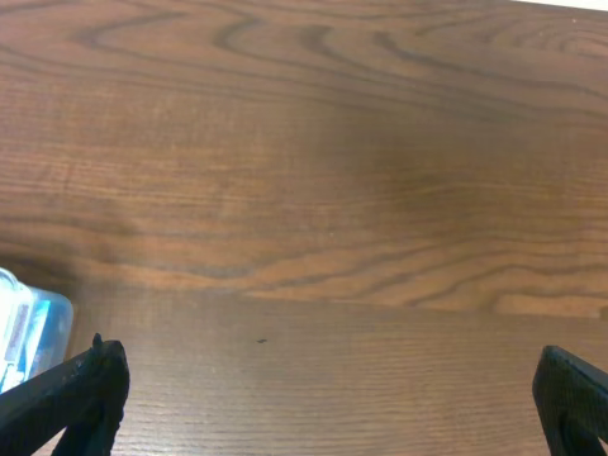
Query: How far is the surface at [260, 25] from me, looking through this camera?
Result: About 0.432 metres.
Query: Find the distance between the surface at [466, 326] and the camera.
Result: About 0.352 metres.
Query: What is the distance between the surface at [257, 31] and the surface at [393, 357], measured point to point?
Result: About 0.350 metres.
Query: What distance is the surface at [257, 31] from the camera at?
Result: About 0.430 metres.
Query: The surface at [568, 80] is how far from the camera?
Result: About 0.420 metres.
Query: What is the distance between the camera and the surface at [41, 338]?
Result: About 0.314 metres.
